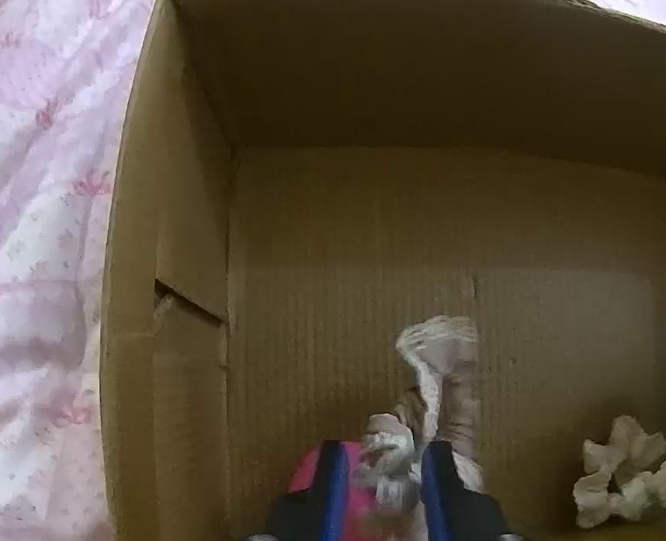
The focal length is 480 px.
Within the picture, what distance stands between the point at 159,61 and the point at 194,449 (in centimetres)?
11.7

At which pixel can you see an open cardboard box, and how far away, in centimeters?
(171, 236), 13.5 centimeters

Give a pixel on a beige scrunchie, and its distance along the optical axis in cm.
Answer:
(629, 475), 16.1 cm

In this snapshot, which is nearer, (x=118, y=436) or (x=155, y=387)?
(x=118, y=436)

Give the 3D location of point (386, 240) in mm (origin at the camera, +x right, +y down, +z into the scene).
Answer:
(23, -13, 206)

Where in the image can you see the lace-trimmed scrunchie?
(437,391)

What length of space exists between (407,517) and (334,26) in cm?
14.9

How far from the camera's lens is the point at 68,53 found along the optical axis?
29.2 centimetres

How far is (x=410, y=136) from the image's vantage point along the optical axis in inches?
8.10

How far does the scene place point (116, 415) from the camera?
0.304ft

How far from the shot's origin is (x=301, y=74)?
6.32 inches

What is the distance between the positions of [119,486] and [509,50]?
0.167 metres

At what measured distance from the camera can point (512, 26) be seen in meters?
0.129

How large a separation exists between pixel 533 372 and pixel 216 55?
176 millimetres

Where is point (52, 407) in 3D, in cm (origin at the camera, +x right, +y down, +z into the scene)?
(-13.6, 6.0, 19.3)

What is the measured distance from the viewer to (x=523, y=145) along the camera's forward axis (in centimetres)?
20.6

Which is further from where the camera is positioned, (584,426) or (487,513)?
(584,426)

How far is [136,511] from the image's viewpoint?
0.309 feet

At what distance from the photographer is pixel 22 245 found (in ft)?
0.742
